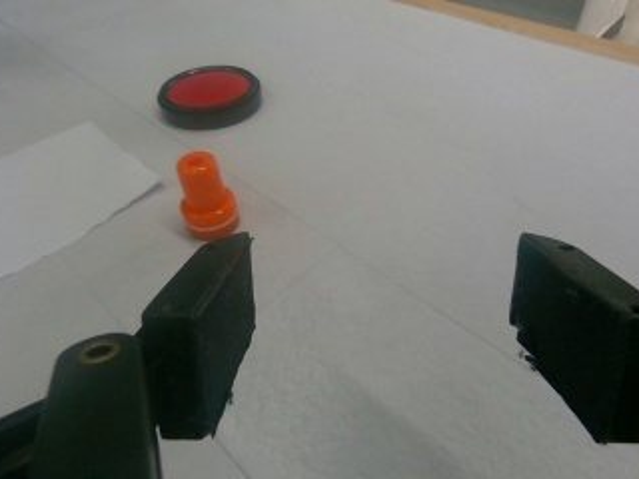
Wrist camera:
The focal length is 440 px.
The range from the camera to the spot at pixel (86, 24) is 43.5 cm.
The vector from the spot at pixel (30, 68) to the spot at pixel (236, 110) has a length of 20.9 cm.
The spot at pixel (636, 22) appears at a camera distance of 188.7 cm.
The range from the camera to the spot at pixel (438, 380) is 15.5 cm.
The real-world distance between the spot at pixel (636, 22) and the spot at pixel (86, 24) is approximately 235.3 cm.
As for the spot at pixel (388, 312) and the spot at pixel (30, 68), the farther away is the spot at pixel (30, 68).
